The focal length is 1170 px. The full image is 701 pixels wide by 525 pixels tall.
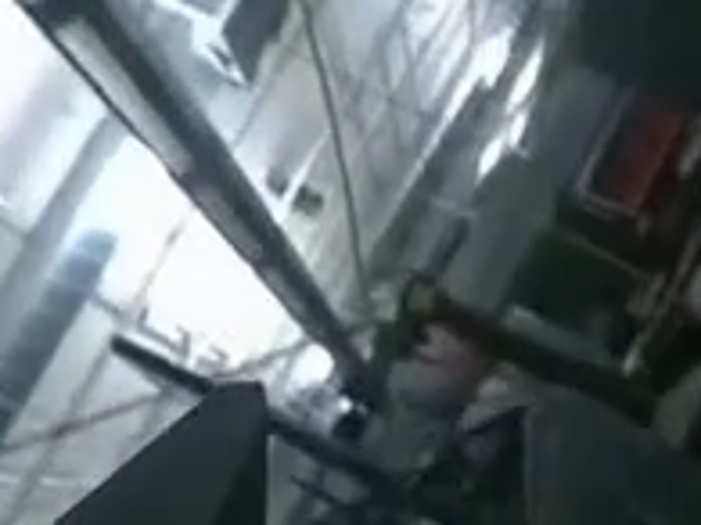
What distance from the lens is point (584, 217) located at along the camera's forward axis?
14.458 feet

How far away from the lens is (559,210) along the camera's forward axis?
449.7 centimetres

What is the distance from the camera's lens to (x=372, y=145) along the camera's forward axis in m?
4.416

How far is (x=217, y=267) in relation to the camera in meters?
4.056

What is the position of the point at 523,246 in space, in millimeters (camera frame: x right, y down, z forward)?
(657, -65, 4548)

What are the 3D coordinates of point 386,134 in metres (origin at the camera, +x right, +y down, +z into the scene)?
(0.129, -0.486, 4.440)

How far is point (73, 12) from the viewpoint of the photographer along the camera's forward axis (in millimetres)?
2534

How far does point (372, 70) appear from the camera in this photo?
13.892 ft

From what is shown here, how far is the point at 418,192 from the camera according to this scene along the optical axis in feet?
15.339

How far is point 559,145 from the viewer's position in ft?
14.869

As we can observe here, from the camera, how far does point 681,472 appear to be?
8.5 centimetres

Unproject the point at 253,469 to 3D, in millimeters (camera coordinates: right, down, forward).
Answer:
(-7, 15, 87)
